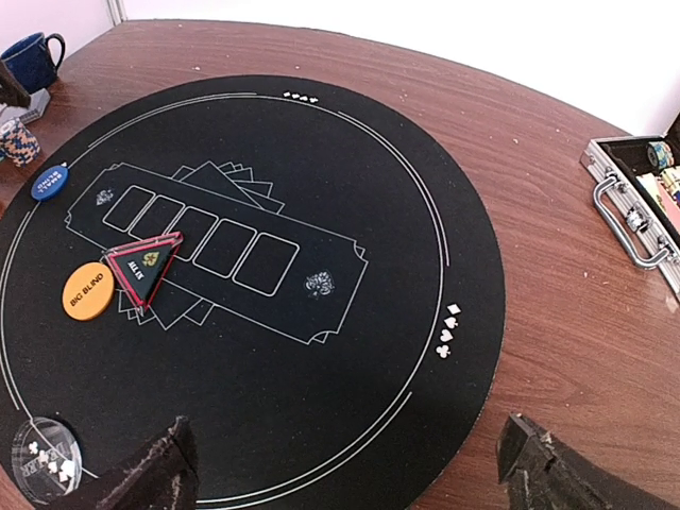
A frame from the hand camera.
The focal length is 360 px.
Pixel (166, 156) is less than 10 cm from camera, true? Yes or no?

no

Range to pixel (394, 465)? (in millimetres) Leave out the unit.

182

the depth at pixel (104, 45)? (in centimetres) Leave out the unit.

48.9

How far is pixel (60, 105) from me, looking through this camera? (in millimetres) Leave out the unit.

377

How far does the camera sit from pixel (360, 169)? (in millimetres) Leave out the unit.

310

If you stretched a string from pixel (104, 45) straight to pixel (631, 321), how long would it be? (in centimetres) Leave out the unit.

86.2

